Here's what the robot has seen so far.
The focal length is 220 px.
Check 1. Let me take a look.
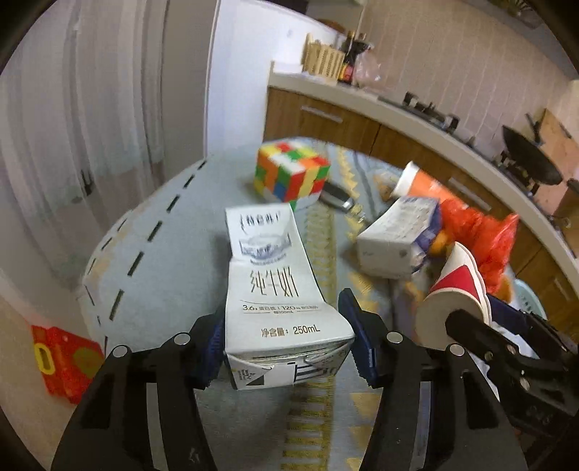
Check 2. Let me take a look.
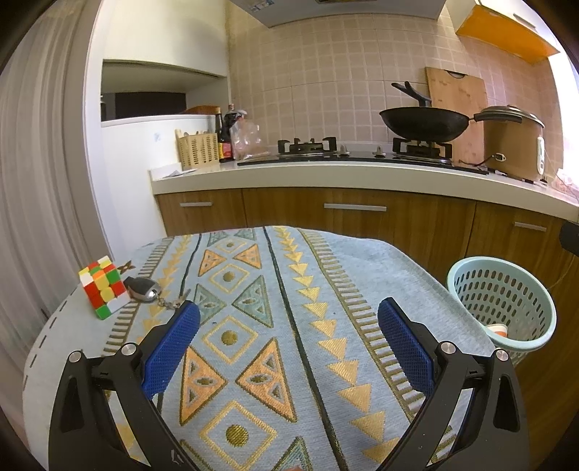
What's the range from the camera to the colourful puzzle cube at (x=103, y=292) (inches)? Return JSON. {"estimate_in": 7.8}
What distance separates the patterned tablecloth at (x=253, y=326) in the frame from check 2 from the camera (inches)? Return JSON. {"estimate_in": 8.3}
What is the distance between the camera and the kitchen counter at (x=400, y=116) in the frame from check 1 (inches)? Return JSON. {"estimate_in": 17.3}
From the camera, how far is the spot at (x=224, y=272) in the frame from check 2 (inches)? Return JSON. {"estimate_in": 11.7}
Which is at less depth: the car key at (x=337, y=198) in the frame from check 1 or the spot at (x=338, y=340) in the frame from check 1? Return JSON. {"estimate": "spot at (x=338, y=340) in the frame from check 1"}
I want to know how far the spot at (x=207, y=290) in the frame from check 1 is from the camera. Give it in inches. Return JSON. {"estimate_in": 6.4}
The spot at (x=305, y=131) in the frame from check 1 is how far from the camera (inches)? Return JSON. {"estimate_in": 25.4}
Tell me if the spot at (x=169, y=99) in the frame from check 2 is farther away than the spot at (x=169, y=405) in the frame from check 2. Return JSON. {"estimate": true}
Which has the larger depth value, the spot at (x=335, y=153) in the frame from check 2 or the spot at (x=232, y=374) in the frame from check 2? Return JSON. {"estimate": "spot at (x=335, y=153) in the frame from check 2"}
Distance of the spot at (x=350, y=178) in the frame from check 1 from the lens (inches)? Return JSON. {"estimate_in": 12.5}
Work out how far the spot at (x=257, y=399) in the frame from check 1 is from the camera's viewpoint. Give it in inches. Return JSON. {"estimate_in": 4.6}
